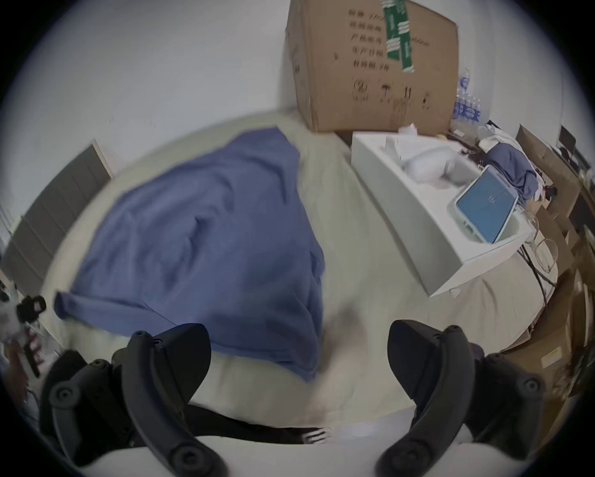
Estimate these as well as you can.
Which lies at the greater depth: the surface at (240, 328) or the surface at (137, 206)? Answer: The surface at (137, 206).
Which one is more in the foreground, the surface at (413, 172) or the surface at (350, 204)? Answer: The surface at (413, 172).
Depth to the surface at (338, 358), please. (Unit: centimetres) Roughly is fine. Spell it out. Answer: Thirteen centimetres.
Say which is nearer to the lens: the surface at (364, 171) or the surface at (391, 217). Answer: The surface at (391, 217).
